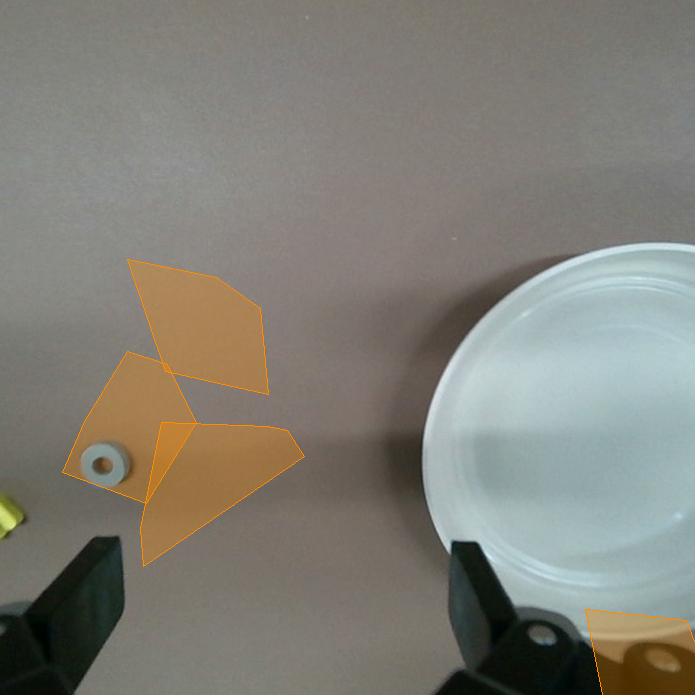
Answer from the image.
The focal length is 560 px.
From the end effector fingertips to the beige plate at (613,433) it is 19.7 cm.
